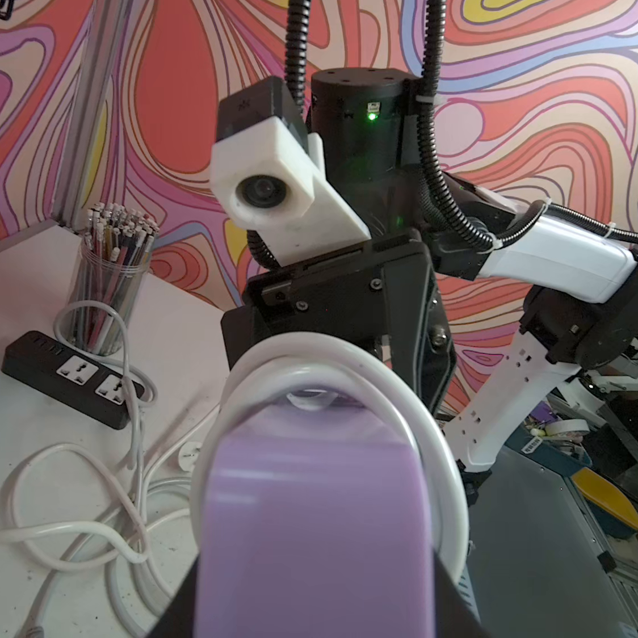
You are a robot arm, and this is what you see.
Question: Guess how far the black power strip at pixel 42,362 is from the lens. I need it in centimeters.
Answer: ~45.7 centimeters

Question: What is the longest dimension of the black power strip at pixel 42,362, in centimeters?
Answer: ~15.1 centimeters

